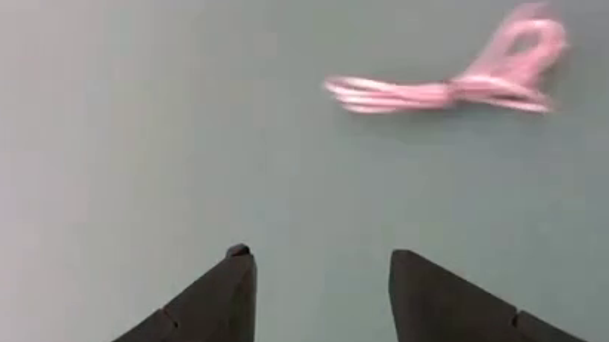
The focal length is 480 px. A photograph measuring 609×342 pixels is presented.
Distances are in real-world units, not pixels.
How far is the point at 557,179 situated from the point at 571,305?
2.41 inches

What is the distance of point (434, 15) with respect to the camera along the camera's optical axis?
0.278 meters

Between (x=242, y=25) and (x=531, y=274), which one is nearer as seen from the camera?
(x=531, y=274)

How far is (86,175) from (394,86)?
21.1 cm

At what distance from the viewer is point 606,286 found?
0.751 ft

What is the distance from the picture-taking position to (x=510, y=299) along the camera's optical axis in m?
0.238

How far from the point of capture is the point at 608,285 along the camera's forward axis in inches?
9.01

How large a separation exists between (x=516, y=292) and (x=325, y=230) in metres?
0.101

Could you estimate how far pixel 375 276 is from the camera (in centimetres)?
25.7

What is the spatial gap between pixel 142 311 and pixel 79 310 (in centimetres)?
4.8

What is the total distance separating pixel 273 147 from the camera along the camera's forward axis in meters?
0.287

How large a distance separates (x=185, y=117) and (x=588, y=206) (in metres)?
0.232

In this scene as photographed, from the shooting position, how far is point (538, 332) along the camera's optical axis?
0.224 feet

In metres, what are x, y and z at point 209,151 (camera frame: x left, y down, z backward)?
(0.059, -0.012, -0.298)

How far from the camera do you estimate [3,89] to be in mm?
358

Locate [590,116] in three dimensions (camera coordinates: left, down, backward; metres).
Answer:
(-0.143, -0.027, -0.246)

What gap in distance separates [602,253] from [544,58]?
10.1 cm

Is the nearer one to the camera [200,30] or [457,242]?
[457,242]

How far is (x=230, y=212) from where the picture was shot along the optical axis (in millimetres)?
286

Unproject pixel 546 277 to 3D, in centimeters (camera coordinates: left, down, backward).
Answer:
(-11.7, 5.2, -23.6)

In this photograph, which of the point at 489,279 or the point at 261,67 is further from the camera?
the point at 261,67
